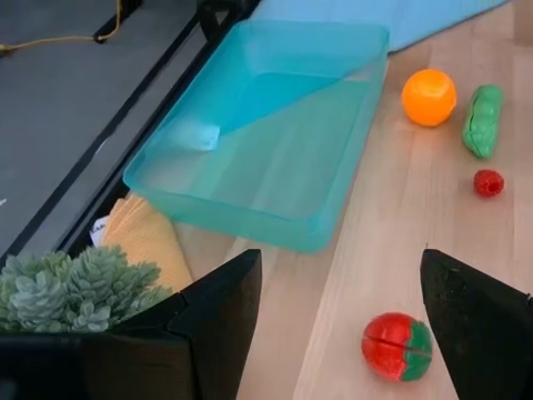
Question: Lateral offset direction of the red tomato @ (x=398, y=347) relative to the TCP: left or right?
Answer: right

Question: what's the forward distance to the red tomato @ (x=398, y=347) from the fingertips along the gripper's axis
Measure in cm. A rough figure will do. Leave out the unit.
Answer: 9

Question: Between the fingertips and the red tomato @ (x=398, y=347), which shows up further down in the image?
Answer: the red tomato @ (x=398, y=347)

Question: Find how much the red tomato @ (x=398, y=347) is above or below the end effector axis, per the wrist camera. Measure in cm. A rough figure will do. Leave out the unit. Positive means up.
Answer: -11

